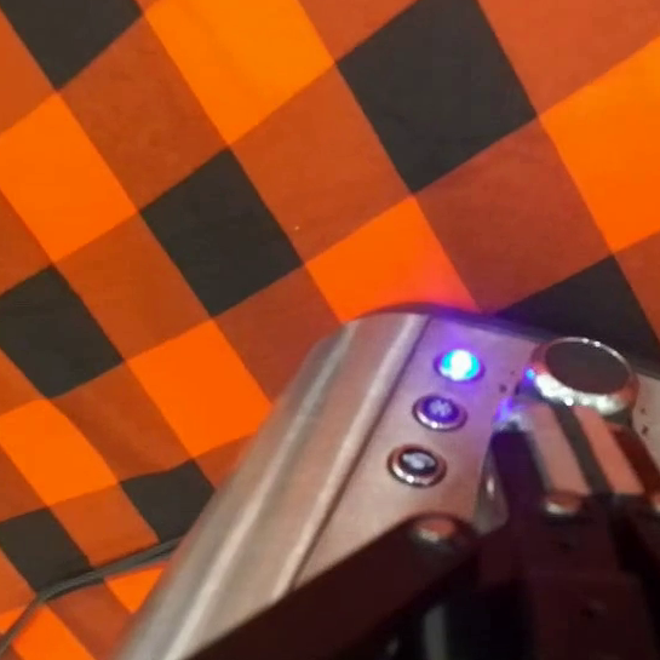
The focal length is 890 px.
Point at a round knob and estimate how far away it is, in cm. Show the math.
Position in the image: (579, 374)
Opposite edges: (530, 360), (638, 387)
Apparent size = √((638 - 530)² + (387 - 360)²) = 111 px
Real size ≈ 2.5 cm
Depth = focal length × real size / apparent size = 890 × 2.5 / 111 = 20.0 cm
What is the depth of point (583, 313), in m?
0.24
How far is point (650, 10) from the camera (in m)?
0.20
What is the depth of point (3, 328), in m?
0.31
